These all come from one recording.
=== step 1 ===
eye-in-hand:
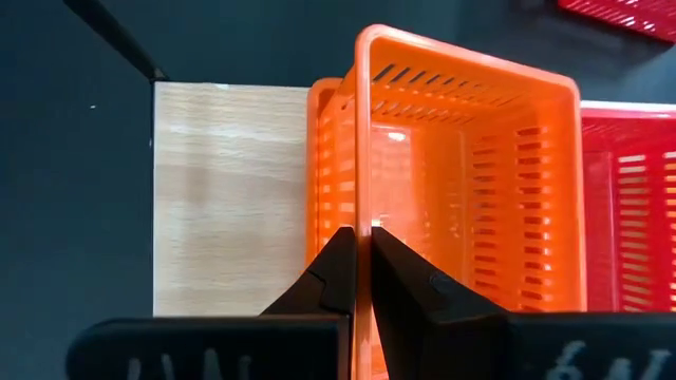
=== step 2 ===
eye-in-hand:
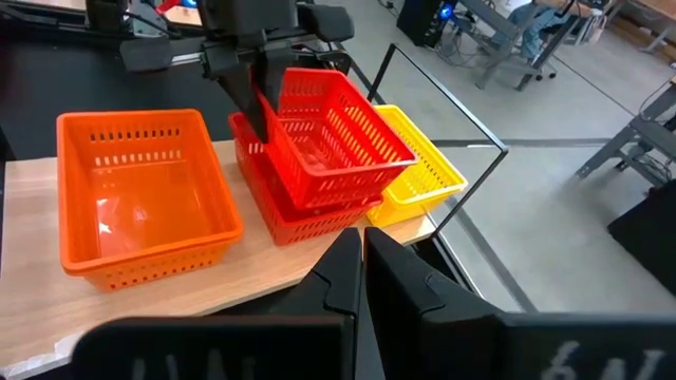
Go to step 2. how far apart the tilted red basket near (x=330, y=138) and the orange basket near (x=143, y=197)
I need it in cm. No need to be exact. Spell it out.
twenty-one centimetres
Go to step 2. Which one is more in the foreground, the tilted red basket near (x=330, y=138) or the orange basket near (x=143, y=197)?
the orange basket
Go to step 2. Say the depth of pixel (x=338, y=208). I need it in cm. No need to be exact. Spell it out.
thirty-three centimetres
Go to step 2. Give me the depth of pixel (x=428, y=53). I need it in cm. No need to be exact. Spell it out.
three hundred fifty-three centimetres
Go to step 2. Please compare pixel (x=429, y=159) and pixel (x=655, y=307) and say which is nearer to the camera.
pixel (x=429, y=159)
